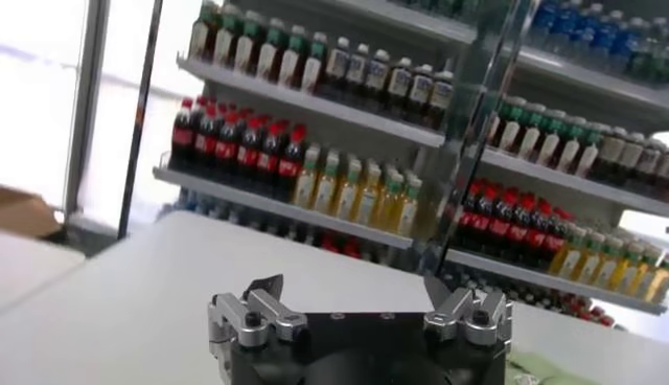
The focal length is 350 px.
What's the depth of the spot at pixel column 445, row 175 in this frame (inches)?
42.5 in.
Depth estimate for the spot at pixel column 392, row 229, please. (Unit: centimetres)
117.8 cm.
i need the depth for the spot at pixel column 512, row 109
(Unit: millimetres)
1152 mm.
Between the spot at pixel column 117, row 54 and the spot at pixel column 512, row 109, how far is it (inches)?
68.6 in.
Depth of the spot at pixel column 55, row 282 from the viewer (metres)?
0.369 m.
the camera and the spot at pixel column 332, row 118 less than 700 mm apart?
No.
